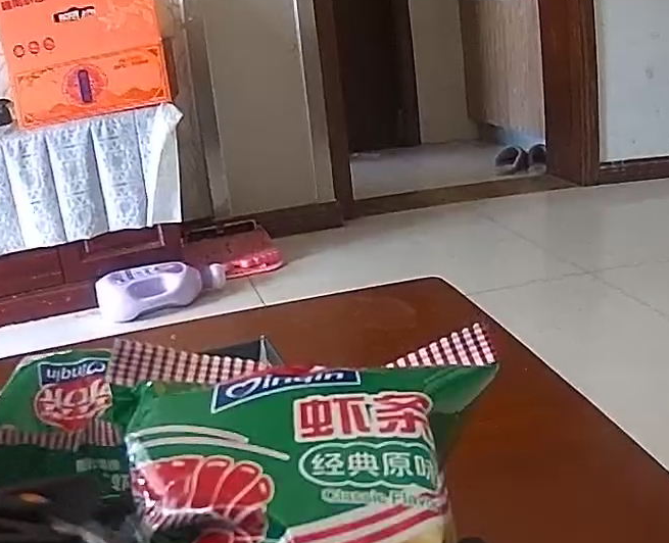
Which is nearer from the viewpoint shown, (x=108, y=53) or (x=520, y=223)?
(x=108, y=53)

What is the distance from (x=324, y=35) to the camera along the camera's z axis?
7.657 feet

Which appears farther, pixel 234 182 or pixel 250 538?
pixel 234 182

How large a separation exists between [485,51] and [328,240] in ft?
5.618

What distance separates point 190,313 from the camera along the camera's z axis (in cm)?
185.9

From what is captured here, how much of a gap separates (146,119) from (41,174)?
29.8 cm

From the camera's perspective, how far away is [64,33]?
1739mm

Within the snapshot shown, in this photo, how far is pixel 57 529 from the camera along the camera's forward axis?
19.5 centimetres

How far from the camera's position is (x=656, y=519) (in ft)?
0.980

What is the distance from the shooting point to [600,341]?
1.539m

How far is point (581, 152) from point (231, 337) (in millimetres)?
2494

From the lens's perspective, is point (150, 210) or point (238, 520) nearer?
point (238, 520)

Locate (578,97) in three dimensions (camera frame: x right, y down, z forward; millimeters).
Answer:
(909, -665, 2711)

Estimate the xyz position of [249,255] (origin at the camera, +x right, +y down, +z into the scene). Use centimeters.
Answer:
(-23.5, -4.6, 212.8)

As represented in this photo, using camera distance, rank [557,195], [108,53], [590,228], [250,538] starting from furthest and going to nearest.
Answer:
[557,195], [590,228], [108,53], [250,538]

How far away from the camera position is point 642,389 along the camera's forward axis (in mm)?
1329

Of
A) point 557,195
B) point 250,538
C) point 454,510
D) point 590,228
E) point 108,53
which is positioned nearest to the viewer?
point 250,538

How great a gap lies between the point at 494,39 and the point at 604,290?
1.982 m

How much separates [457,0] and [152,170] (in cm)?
238.9

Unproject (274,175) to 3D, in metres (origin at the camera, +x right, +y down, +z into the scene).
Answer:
(-0.189, -0.309, 2.418)

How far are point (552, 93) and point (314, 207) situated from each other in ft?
3.600

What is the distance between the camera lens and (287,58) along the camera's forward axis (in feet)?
7.608

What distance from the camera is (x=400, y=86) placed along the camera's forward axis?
12.326 ft
